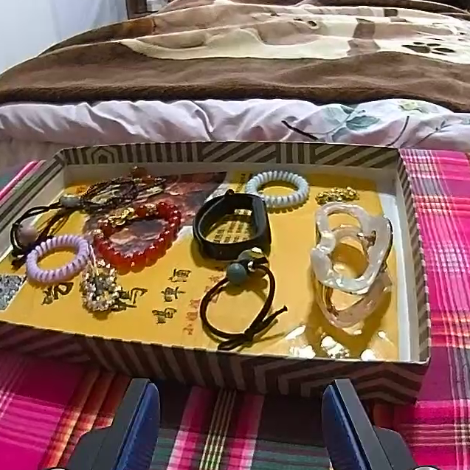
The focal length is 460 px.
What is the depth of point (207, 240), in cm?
30.3
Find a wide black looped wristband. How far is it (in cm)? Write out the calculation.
Position in the image: (230, 204)
Edge pixels: (193, 232), (268, 217)
Size in pixels = √((268 − 193)² + (232 − 217)²) = 76 px
True size ≈ 5.4 cm
Depth = focal length × true size ÷ size in pixels = 460 × 5.4 ÷ 76 = 32.7 cm
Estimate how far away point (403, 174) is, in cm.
32.7
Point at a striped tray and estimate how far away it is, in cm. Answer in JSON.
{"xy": [381, 381], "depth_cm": 20.2}
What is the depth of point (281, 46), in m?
0.98
